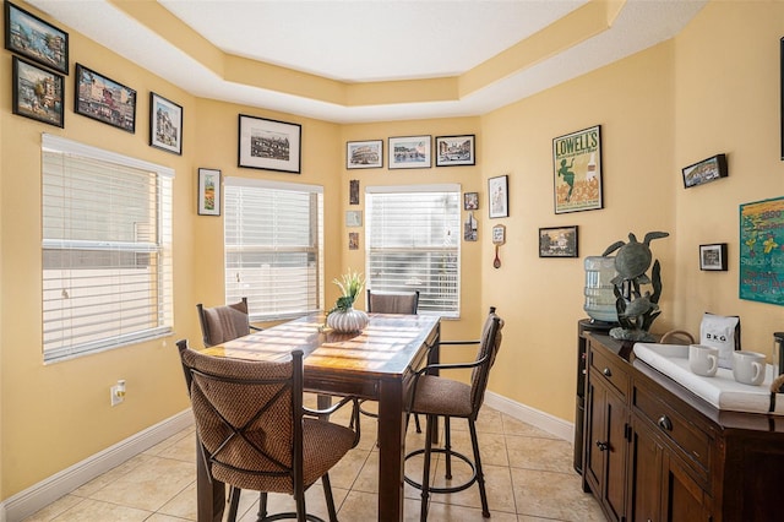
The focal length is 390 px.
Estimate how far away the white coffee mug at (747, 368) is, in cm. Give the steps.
Edges: (749, 351), (750, 385)
Actual size ~ 10.5 cm
Size in the image = sqrt((750 - 749)**2 + (385 - 351)**2) = 34 px
Depth = focal length * actual size / size in the image = 390 * 10.5 / 34 = 120.4 cm
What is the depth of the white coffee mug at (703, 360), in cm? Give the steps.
Edges: (703, 345), (703, 376)
Actual size ~ 10.4 cm
Size in the image = 376 - 345 = 31 px
Depth = focal length * actual size / size in the image = 390 * 10.4 / 31 = 130.8 cm
